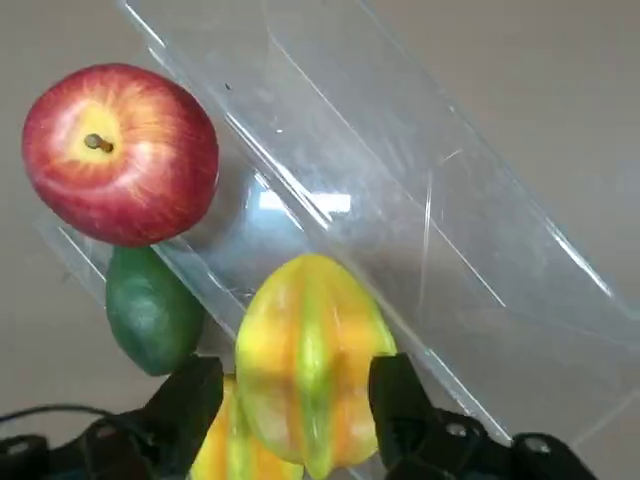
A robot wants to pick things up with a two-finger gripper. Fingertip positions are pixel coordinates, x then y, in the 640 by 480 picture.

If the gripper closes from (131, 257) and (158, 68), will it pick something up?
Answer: Yes

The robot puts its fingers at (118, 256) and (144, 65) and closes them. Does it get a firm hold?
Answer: Yes

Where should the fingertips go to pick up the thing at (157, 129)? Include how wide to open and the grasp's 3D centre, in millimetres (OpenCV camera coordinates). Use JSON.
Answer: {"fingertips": [[112, 255], [169, 69]], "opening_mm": 90, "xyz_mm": [-85, -38, 179]}

